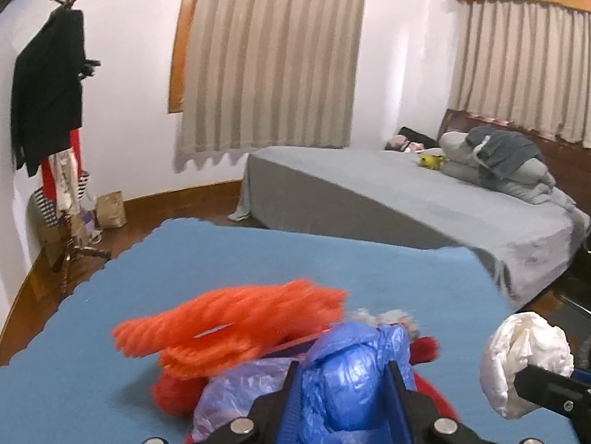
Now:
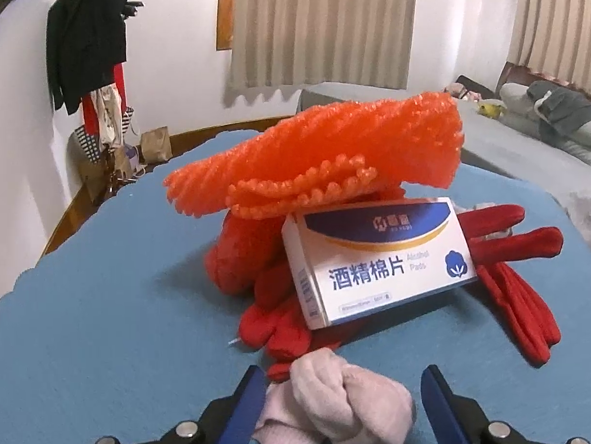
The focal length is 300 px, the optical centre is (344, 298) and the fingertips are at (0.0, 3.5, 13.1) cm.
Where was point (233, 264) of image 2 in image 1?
[173, 400]
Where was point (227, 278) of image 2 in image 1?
[170, 408]
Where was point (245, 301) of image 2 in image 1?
[189, 423]
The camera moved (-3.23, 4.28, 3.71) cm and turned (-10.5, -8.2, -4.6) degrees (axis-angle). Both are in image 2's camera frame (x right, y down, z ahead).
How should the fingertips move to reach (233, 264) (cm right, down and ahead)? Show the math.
In image 1: (173, 400)
Lens distortion: too large to triangulate
Estimated depth ≈ 14.6 cm
Right of the camera ≈ -5.7 cm
Down from the camera ≈ -1.8 cm
From the fingertips = (right, down, depth) − fingertips = (-5.7, -1.8, 14.6) − (0.0, 3.5, 13.1) = (-5.7, -5.3, 1.5) cm
Between the fingers? no
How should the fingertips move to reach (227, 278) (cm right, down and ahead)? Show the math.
In image 1: (170, 408)
Lens distortion: too large to triangulate
Estimated depth ≈ 15.5 cm
Right of the camera ≈ -6.4 cm
Down from the camera ≈ -1.1 cm
From the fingertips = (right, down, depth) − fingertips = (-6.4, -1.1, 15.5) − (0.0, 3.5, 13.1) = (-6.4, -4.6, 2.4) cm
Between the fingers? no
